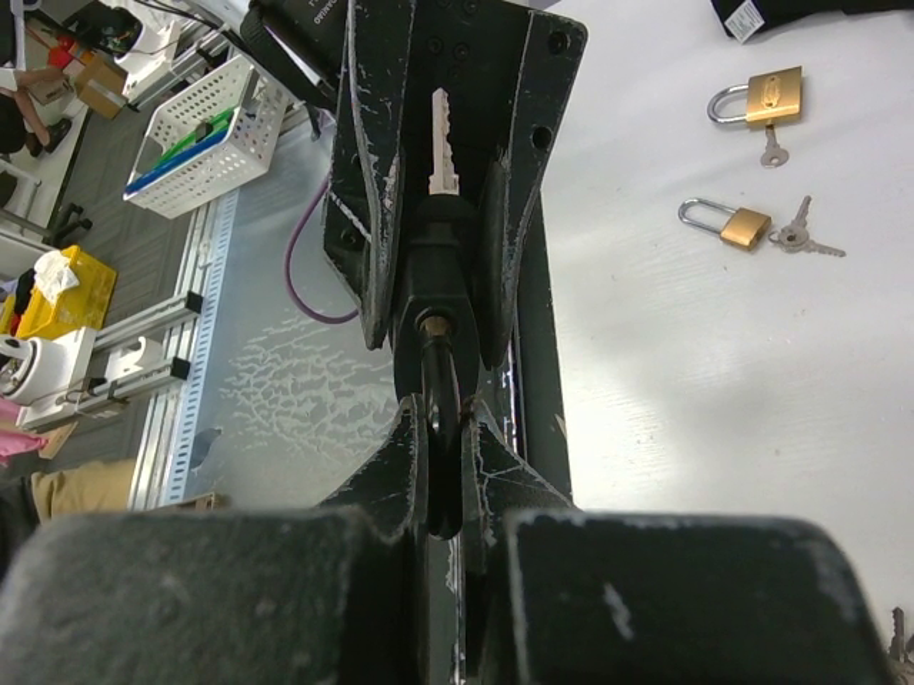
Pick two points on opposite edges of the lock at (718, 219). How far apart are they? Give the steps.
Physical span ~ 7.4 cm
Edges: (681, 207), (763, 235)
Span in the image = sqrt((763 - 681)**2 + (235 - 207)**2) = 87 px
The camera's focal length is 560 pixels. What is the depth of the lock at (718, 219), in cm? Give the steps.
Distance = focal length * physical span / span in the image = 560 * 7.4 / 87 = 47.6 cm
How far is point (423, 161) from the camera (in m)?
0.205
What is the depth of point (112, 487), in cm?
88.7
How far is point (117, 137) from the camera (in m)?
3.738
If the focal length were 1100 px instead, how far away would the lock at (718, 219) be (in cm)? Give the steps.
Distance = focal length * physical span / span in the image = 1100 * 7.4 / 87 = 93.6 cm
